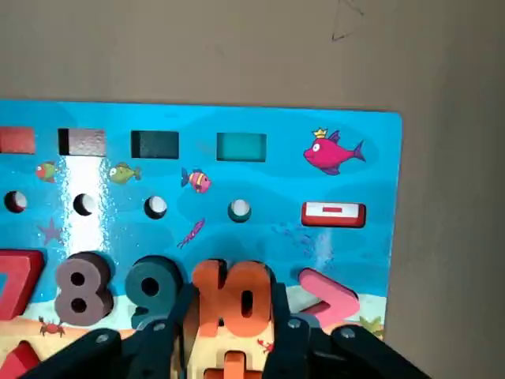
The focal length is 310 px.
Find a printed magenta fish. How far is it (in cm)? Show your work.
Location: (200, 181)
Endpoints: (182, 180), (211, 181)
Span in the image = sqrt((211 - 182)^2 + (181 - 180)^2) = 29 px
Actual span: about 1.5 cm
Depth = focal length * actual span / span in the image = 310 * 1.5 / 29 = 16.0 cm
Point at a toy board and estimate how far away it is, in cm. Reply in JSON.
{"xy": [114, 185], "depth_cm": 16.3}
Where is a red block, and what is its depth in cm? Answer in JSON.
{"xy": [21, 264], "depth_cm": 16.3}
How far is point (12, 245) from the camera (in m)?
0.168
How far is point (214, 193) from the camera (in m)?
0.161
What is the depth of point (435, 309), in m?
0.168
